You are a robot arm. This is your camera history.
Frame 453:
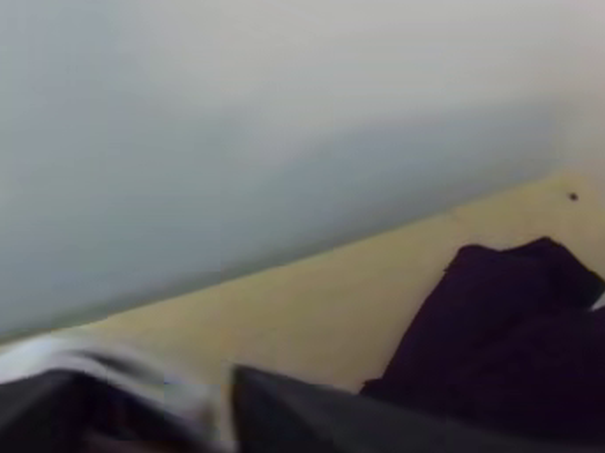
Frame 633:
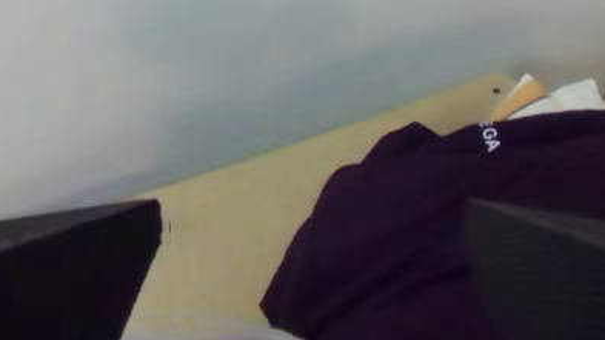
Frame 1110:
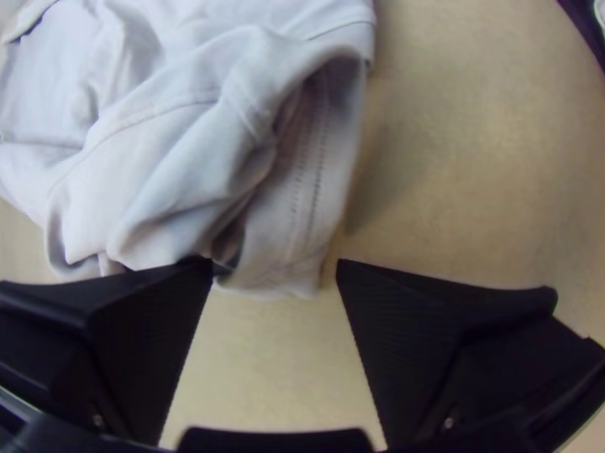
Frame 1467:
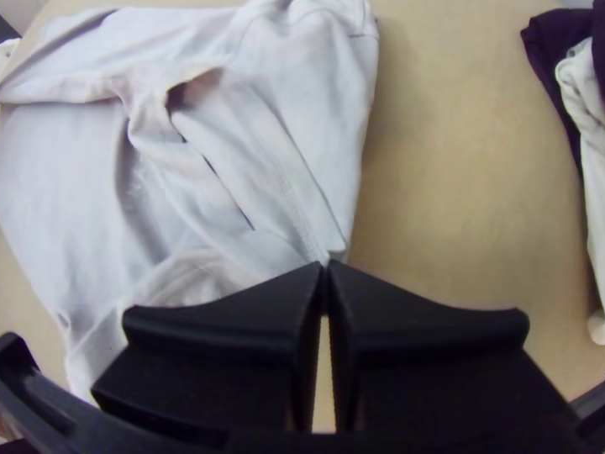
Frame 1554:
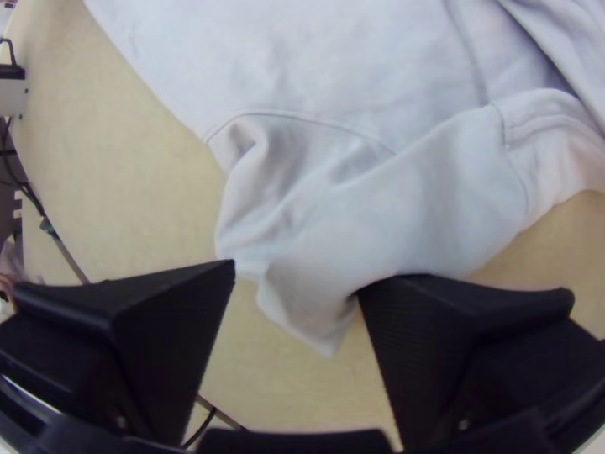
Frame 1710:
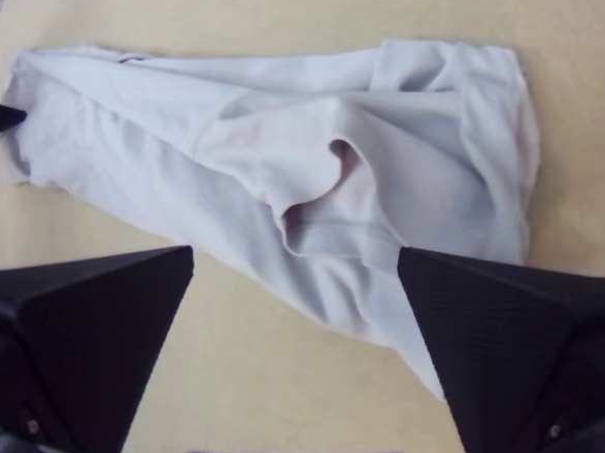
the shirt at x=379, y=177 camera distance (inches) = 6
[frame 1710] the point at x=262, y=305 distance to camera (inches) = 10
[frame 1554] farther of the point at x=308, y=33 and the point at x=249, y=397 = point at x=249, y=397
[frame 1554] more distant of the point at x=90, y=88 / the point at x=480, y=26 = point at x=90, y=88
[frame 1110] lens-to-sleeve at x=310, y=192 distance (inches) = 4
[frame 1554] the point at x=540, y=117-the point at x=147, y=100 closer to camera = point at x=540, y=117
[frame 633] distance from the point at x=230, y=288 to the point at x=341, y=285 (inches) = 7
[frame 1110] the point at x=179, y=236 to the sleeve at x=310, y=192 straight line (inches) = 2
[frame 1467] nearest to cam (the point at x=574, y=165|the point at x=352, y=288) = point at x=352, y=288
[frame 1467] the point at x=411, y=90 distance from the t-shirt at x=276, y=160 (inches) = 4
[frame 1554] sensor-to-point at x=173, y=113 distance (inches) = 6
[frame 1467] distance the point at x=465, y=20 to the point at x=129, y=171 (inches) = 13
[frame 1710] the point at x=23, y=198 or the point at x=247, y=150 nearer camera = point at x=247, y=150
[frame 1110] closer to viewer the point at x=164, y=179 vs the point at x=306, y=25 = point at x=164, y=179
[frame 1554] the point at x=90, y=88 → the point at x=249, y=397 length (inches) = 12
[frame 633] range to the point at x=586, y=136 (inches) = 8
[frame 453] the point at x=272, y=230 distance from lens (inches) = 16
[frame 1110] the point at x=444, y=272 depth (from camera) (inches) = 5
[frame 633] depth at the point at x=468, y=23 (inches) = 19
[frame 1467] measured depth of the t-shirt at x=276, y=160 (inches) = 6
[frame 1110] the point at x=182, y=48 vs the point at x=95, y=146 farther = point at x=182, y=48
